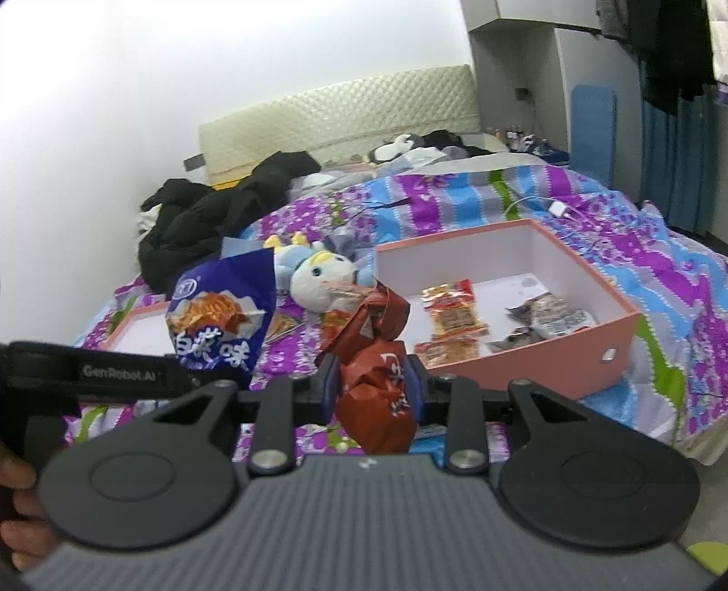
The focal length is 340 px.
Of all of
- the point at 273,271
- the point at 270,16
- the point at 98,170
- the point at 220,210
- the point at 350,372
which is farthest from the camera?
the point at 270,16

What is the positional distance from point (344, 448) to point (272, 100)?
2.166 metres

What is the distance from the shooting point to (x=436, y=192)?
0.913 metres

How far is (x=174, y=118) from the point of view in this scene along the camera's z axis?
190.6 cm

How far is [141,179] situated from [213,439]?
247.6cm

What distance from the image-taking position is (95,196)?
54.12 inches

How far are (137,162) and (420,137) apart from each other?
187.0 centimetres

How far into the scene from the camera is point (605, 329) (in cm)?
30.3

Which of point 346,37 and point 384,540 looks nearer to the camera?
point 384,540

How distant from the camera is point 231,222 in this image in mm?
964

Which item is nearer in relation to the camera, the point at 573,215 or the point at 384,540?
the point at 384,540

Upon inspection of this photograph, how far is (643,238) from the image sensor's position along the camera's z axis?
60.2 cm

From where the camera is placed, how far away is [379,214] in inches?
35.15

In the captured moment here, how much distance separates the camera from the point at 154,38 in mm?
1590

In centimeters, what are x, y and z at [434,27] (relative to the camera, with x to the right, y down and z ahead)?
(43.3, -169.4, 175.4)

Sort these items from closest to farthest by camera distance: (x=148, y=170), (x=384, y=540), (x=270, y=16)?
(x=384, y=540)
(x=270, y=16)
(x=148, y=170)

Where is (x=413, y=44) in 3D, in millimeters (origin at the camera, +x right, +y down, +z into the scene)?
(290, -1553, 1814)

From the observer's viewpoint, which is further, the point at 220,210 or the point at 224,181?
the point at 224,181

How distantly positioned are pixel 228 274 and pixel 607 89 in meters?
1.923

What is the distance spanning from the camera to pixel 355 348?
0.159 meters

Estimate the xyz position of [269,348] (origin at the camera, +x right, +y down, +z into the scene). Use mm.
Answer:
(-186, 127, 606)

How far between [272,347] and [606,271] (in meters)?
0.683

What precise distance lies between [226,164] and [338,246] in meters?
1.664
